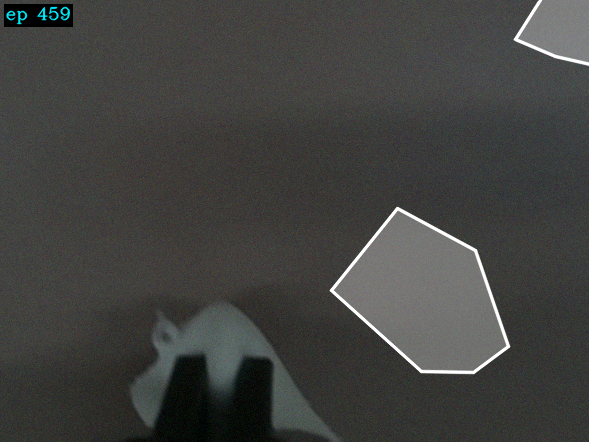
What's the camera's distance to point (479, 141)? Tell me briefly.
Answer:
Point (479, 141) sits about 20.5 centimetres away.
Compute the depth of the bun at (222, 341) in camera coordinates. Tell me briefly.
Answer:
It's about 17.1 centimetres away.
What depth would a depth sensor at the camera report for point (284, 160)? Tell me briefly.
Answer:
It's 19.5 centimetres away.
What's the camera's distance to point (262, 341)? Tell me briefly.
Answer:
Depth: 18.0 centimetres.
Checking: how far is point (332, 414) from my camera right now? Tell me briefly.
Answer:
It's 20.3 centimetres away.
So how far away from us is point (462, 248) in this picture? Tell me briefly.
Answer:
It's 20.7 centimetres away.
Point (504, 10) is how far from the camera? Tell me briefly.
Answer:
Its depth is about 20.3 centimetres.
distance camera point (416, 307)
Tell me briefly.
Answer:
The camera is 20.6 centimetres from point (416, 307).
